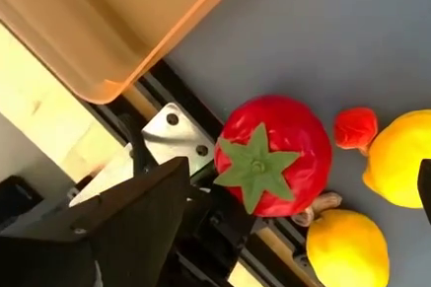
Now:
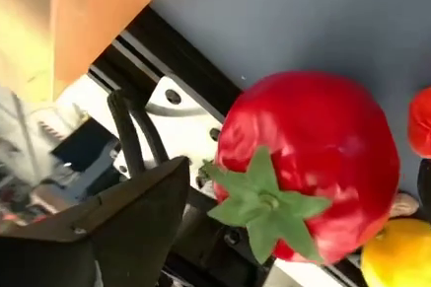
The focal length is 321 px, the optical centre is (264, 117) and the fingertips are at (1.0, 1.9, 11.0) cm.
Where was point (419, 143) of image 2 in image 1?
[341, 140]
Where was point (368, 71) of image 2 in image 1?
[308, 100]
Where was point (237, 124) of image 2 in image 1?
[240, 119]
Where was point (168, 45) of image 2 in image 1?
[173, 87]
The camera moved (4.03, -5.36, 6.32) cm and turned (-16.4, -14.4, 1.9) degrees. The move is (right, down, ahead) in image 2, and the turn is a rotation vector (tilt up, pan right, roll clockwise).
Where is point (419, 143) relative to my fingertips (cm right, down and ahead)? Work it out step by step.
Match in image 1: (341, 140)
Lens distortion: small
Corrected for the turn = (341, 140) rotated by (16.4, 14.4, -1.9) degrees = (437, 40)
Parallax in y = 40 − 143 = -103 px
Pixels from centre = 40 − 117 = -77 px
Depth = (focal length × move down − pixels from centre × move ahead) / parallax = (321 × (-5.36) − (-77) × 6.32) / (-103) = (-1720.56 − (-486.64)) / (-103) = -1233.92 / (-103) = 12.0 cm
Right of the camera = (x − centre x) × depth / focal length = (419 − 264) × 12.0 / 321 = 5.8 cm
Down from the camera = (y − centre y) × depth / focal length = (143 − 117) × 12.0 / 321 = 1.0 cm
From the fingertips = (right, down, depth) − fingertips = (5.8, 1.0, 12.0) − (1.0, 1.9, 11.0) = (4.8, -0.9, 1.0) cm
Is that point where the fingertips would close? maybe
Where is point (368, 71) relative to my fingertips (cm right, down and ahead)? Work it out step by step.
Match in image 1: (308, 100)
Lens distortion: small
Corrected for the turn = (308, 100) rotated by (16.4, 14.4, -1.9) degrees = (399, -5)
Parallax in y = -5 − 71 = -76 px
Pixels from centre = -5 − 117 = -122 px
Depth = (focal length × move down − pixels from centre × move ahead) / parallax = (321 × (-5.36) − (-122) × 6.32) / (-76) = (-1720.56 − (-771.04)) / (-76) = -949.52 / (-76) = 12.5 cm
Right of the camera = (x − centre x) × depth / focal length = (368 − 264) × 12.5 / 321 = 4.0 cm
Down from the camera = (y − centre y) × depth / focal length = (71 − 117) × 12.5 / 321 = -1.8 cm
From the fingertips = (right, down, depth) − fingertips = (4.0, -1.8, 12.5) − (1.0, 1.9, 11.0) = (3.0, -3.7, 1.5) cm
Is that point where the fingertips would close? no
